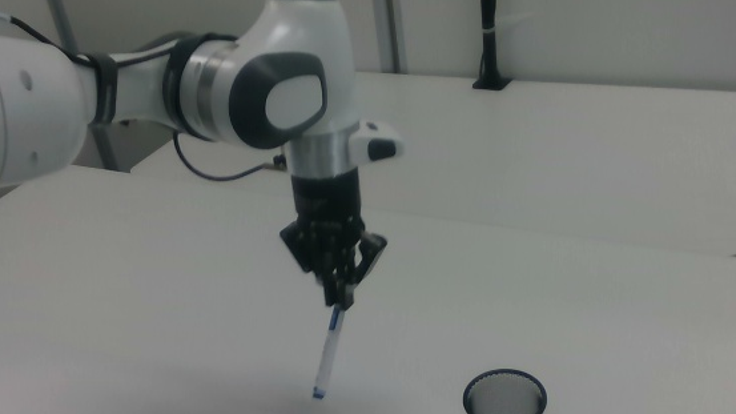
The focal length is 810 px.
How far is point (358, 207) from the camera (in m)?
0.89
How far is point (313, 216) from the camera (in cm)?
87.1
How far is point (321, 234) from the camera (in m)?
0.91
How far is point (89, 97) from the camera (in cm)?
71.7
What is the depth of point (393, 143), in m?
0.86
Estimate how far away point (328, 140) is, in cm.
82.2
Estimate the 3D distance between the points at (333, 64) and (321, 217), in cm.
16.7
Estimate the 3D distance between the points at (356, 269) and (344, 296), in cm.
4.8
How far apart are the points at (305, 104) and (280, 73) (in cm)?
4.1
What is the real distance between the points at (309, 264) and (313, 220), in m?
0.09
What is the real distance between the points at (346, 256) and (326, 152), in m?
0.14
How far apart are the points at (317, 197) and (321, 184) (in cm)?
1.6
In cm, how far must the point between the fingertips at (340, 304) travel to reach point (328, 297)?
1.9
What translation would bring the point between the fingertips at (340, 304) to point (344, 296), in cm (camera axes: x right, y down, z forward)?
0.6, -1.1, -2.2
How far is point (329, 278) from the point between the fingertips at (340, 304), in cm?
3.7
